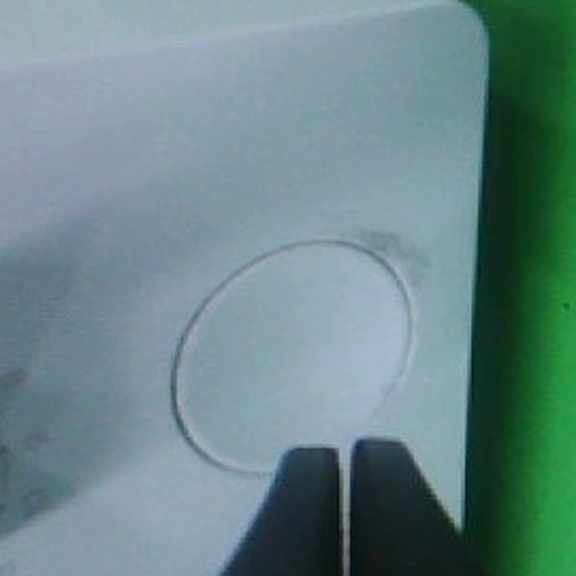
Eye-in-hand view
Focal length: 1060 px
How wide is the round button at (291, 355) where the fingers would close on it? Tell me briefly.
Best guess: 34 millimetres.

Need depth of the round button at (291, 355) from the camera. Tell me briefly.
It's 137 millimetres away.

